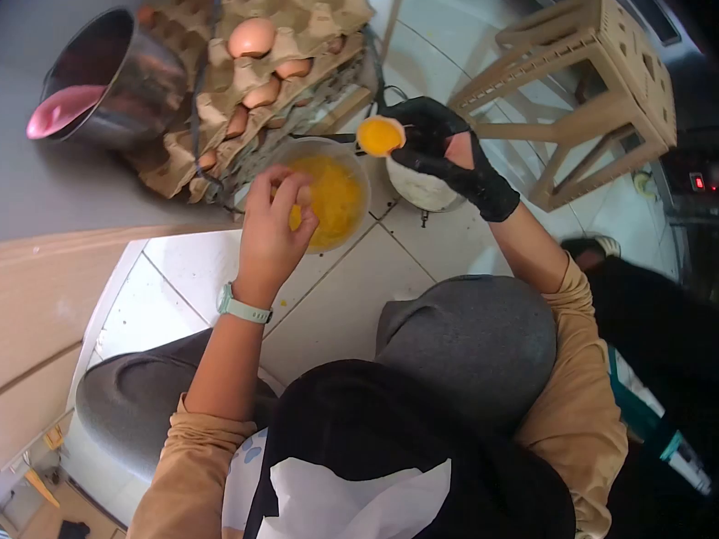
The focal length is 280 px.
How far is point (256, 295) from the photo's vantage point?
0.267m

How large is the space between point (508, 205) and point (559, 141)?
9.90 inches

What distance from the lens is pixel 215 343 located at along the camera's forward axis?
25.7 centimetres

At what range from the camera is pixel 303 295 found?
0.544 m

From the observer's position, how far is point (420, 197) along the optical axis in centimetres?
50.1

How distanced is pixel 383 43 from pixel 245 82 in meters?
0.190

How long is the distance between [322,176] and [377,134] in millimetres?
231

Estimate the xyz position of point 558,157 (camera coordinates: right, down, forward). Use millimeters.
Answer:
(362, -199, 384)

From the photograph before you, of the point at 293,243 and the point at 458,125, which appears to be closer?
the point at 458,125

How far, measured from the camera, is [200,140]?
0.753 ft

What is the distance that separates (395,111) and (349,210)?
230mm

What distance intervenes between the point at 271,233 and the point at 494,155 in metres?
0.526

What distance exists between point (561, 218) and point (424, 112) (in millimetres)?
554

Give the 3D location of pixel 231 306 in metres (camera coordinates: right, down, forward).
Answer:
(-0.126, 0.037, 0.259)

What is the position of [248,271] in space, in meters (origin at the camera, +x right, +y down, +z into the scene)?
(-0.108, 0.001, 0.263)

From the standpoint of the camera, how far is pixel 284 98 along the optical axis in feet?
0.879

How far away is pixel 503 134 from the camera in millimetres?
435

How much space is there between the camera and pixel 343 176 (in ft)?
1.480

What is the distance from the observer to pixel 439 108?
0.227 m
